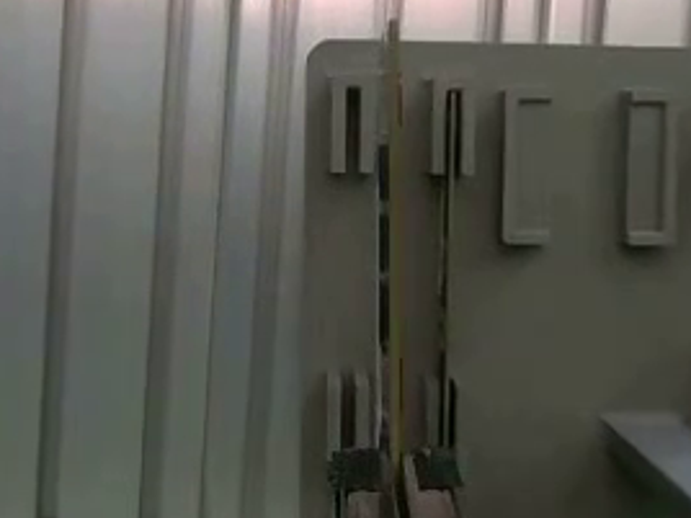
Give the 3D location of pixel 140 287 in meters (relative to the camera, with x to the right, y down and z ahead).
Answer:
(-0.078, 0.010, 0.388)

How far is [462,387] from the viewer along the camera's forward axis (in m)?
0.386

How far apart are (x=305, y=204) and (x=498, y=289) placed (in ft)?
0.259

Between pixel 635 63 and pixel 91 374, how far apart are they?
0.778 ft

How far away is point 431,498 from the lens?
0.136 m

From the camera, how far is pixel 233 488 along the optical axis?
39.8cm

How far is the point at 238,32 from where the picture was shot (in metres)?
0.379

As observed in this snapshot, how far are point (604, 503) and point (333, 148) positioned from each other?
171mm

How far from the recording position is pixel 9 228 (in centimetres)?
38.3

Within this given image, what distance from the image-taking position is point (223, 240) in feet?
1.270

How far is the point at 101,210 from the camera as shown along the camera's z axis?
0.384m

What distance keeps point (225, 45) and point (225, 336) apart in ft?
0.363

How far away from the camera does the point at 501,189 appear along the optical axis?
0.371 meters

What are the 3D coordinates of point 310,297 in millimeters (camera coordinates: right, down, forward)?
(-13, 14, 381)

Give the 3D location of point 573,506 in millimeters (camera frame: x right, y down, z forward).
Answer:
(86, 93, 393)

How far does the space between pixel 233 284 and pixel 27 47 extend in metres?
0.119

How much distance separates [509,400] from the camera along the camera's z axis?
388 mm

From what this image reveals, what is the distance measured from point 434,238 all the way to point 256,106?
0.083 m
